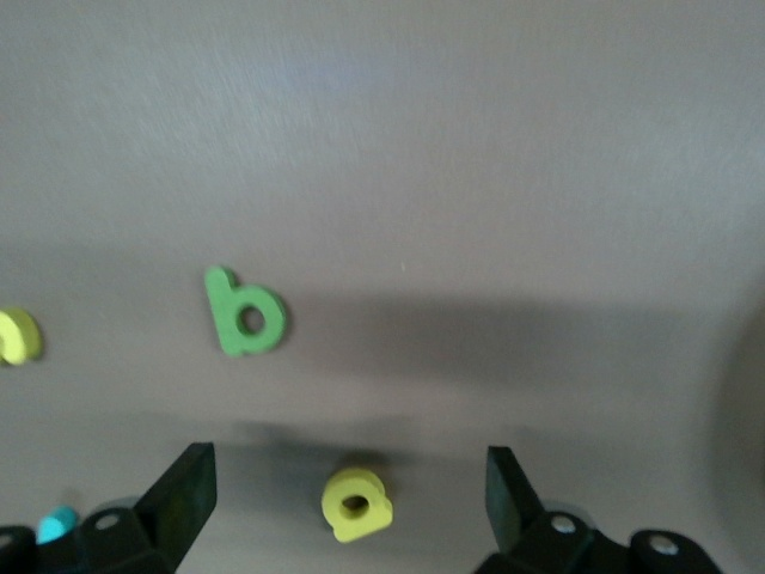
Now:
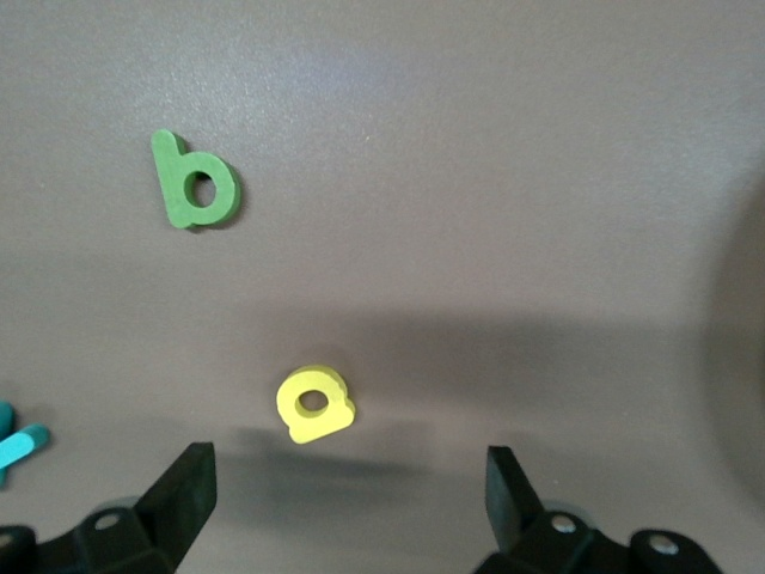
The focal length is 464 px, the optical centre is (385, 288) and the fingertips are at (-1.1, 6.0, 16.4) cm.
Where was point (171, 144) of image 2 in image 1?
[223, 281]
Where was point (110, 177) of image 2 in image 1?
[166, 306]
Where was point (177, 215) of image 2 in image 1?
[228, 343]
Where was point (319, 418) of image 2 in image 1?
[361, 521]
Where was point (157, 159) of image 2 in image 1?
[210, 294]
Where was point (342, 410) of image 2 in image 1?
[381, 513]
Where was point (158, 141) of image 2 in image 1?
[211, 278]
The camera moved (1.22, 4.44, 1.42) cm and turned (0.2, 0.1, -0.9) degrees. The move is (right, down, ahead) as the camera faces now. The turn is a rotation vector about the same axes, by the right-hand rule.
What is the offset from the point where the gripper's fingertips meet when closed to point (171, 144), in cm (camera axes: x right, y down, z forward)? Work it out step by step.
Match in image 1: (223, 281)
Lens distortion: small
Corrected for the turn = (223, 281) rotated by (-0.2, -0.1, 0.9) degrees = (222, 280)
Disparity in y = 280 - 144 = 136 px
Pixels from centre = 280 - 288 = -8 px
Depth = (focal length * move down - pixels from centre * move ahead) / disparity = (464 * 4.44 - (-8) * 1.42) / 136 = (2060.16 - (-11.36)) / 136 = 2071.52 / 136 = 15.2 cm
Right of the camera = (x - centre x) * depth / focal length = (171 - 385) * 15.2 / 464 = -7.0 cm
Down from the camera = (y - centre y) * depth / focal length = (144 - 288) * 15.2 / 464 = -4.7 cm
Offset = (right, down, depth) - fingertips = (-7.0, -4.7, 15.2) - (-1.1, 6.0, 16.4) = (-5.9, -10.7, -1.2) cm
Between the fingers? no
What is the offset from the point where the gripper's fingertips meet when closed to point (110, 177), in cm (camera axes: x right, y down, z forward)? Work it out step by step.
Match in image 1: (166, 306)
Lens distortion: small
Corrected for the turn = (166, 306) rotated by (-0.2, -0.1, 0.9) degrees = (165, 304)
Disparity in y = 304 - 177 = 127 px
Pixels from centre = 304 - 288 = 16 px
Depth = (focal length * move down - pixels from centre * move ahead) / disparity = (464 * 4.44 - 16 * 1.42) / 127 = (2060.16 - 22.72) / 127 = 2037.44 / 127 = 16.0 cm
Right of the camera ~ -9.6 cm
Down from the camera ~ -3.9 cm
Offset = (right, down, depth) - fingertips = (-9.6, -3.9, 16.0) - (-1.1, 6.0, 16.4) = (-8.5, -9.9, -0.4) cm
Between the fingers? no
